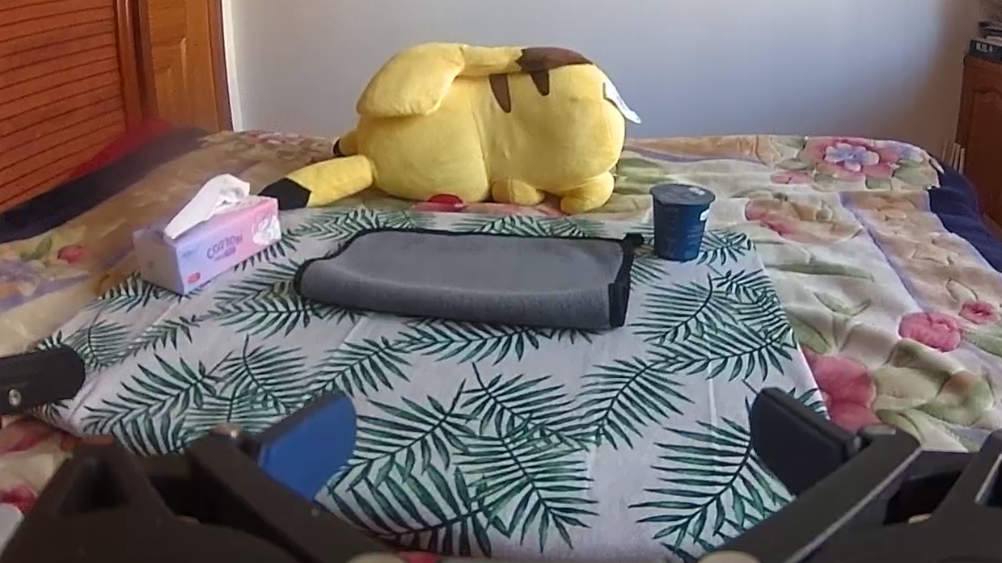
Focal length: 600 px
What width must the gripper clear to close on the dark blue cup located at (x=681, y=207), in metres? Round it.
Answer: It's about 0.05 m across.
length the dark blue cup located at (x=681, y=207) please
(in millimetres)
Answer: 77 mm end to end.
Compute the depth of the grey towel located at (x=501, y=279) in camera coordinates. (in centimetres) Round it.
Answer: It's roughly 51 cm from the lens.
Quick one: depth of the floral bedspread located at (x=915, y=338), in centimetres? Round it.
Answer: Its depth is about 47 cm.
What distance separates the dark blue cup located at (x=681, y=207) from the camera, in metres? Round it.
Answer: Looks like 0.56 m.
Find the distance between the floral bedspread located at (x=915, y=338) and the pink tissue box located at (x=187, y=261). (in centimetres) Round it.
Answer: They're about 68 cm apart.
